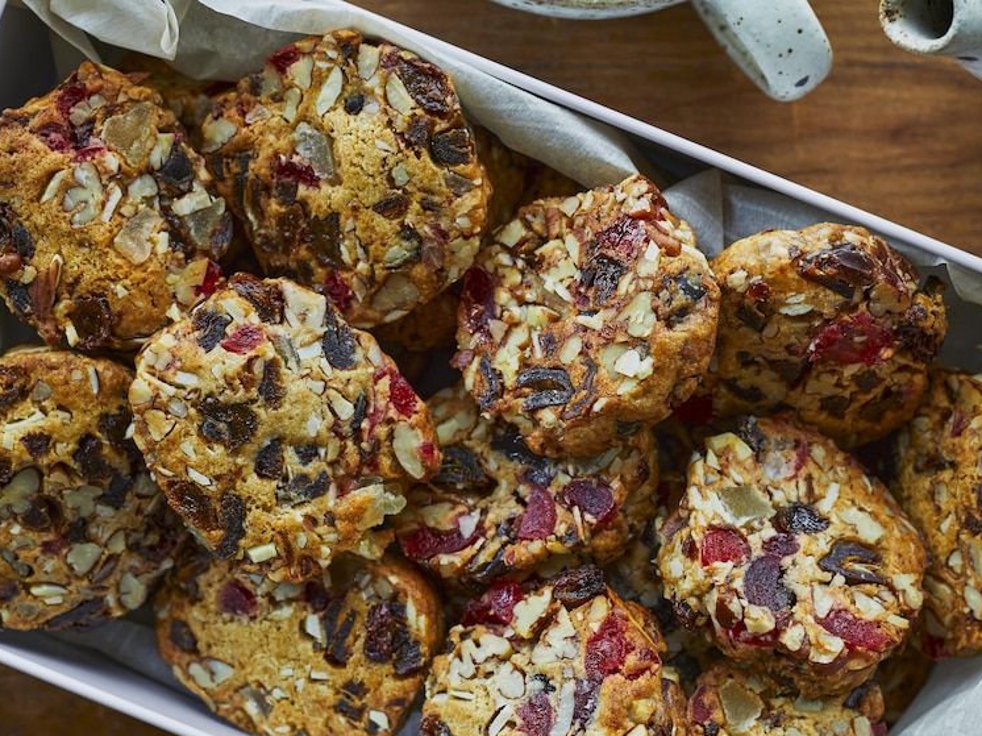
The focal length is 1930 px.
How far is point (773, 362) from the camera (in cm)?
38.4
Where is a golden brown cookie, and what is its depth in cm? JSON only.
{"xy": [278, 427], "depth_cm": 37.2}
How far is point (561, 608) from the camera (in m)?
0.380
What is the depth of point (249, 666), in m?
0.398
